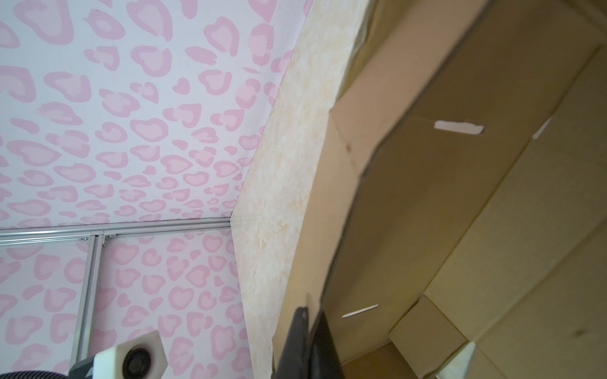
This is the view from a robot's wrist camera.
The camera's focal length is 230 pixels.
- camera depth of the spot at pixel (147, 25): 38.8 centimeters
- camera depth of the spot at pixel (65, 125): 47.7 centimeters
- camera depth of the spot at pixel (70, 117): 46.7 centimeters
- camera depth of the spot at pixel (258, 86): 52.5 centimeters
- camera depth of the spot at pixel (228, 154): 66.2 centimeters
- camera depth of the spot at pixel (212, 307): 77.0 centimeters
